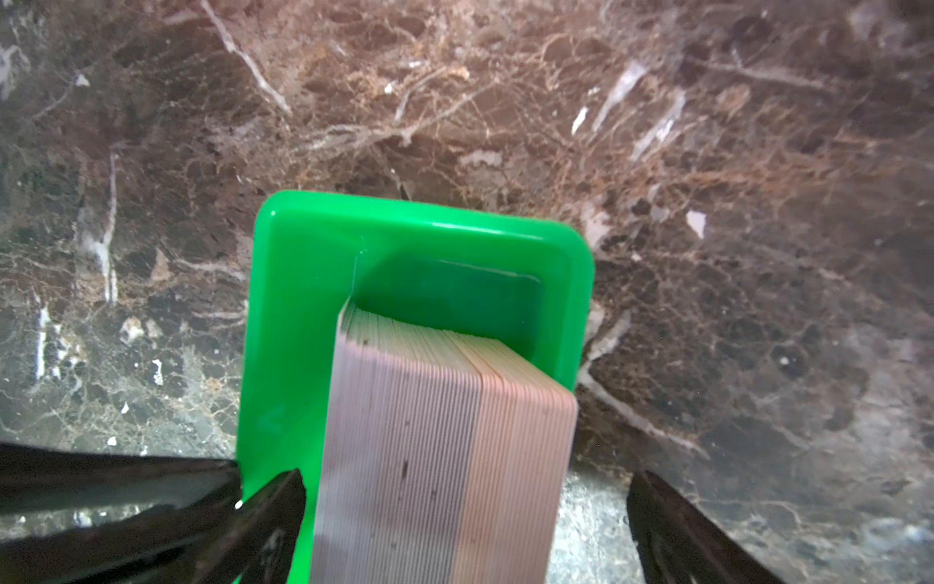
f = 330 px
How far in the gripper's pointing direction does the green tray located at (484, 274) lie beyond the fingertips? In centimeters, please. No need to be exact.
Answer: 5 cm
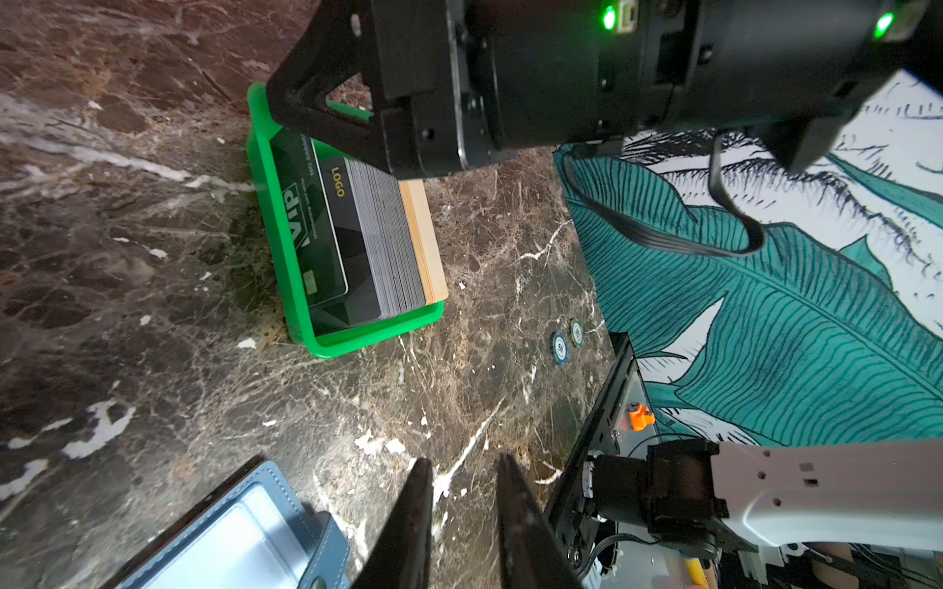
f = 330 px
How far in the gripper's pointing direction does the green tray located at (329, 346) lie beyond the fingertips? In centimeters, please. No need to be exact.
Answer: 7 cm
